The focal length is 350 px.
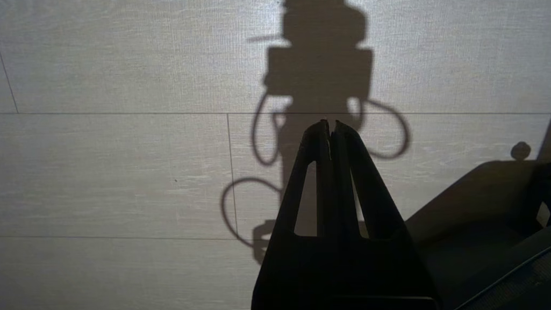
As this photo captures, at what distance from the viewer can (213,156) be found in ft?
1.571

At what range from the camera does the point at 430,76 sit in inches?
16.38

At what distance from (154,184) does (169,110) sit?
0.112 meters

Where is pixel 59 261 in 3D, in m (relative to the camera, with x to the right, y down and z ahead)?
(-0.339, 0.168, 0.573)

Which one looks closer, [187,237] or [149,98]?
[149,98]

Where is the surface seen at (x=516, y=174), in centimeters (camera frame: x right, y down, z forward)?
(32.8, 2.7, 45.1)

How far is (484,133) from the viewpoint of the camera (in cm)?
43.6

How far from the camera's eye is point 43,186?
0.523 m

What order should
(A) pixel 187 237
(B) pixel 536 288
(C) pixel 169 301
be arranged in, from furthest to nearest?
(C) pixel 169 301, (A) pixel 187 237, (B) pixel 536 288

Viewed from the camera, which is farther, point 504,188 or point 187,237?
point 187,237

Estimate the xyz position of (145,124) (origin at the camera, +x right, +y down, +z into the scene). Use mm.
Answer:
(-170, -41, 471)

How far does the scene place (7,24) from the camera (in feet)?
1.447

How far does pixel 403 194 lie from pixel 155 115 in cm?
35.1

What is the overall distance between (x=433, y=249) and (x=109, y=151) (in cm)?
46.6

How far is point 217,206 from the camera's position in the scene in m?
0.507

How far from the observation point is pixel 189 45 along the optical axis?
428mm

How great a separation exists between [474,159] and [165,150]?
41.4cm

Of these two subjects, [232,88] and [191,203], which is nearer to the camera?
[232,88]

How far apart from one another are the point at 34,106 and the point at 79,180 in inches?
4.48

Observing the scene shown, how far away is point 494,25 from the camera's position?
0.388 meters

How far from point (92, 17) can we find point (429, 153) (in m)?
0.453

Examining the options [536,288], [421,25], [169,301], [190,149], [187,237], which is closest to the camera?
[536,288]

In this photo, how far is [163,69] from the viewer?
17.39 inches
